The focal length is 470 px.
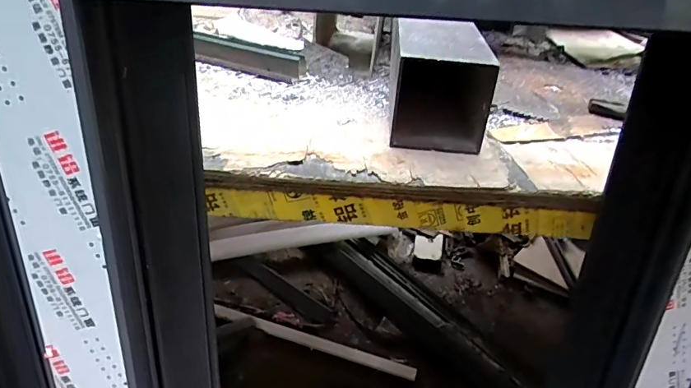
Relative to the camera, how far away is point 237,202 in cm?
37.3

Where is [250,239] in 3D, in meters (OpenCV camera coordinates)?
(-0.262, 0.127, 1.308)

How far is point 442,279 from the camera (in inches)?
49.87

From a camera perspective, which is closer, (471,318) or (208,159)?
(208,159)

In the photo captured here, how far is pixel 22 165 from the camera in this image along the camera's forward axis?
8.46 inches

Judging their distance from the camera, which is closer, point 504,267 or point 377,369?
point 377,369

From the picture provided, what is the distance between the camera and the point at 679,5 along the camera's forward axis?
17.6 centimetres

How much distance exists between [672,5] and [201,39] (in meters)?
0.54

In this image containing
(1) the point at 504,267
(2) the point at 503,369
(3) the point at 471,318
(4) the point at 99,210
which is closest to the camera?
(4) the point at 99,210

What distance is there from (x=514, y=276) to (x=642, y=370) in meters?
0.98

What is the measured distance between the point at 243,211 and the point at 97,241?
0.15 metres

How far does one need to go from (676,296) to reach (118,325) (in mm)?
343

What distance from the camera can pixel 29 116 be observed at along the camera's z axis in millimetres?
207

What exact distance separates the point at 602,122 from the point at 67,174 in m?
0.50

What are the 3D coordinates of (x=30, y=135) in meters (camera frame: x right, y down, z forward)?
(-0.137, -0.025, 0.210)

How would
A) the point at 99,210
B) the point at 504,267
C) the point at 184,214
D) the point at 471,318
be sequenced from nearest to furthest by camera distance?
1. the point at 99,210
2. the point at 184,214
3. the point at 471,318
4. the point at 504,267

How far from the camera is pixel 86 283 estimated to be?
237mm

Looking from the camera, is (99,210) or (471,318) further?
(471,318)

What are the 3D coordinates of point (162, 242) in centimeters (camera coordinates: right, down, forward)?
(-10.9, 2.9, 28.4)

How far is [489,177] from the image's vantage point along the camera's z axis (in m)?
0.36

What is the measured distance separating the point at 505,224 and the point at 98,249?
0.931 feet

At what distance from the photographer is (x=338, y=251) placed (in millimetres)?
1304

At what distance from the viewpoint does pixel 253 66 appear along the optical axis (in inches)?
23.16
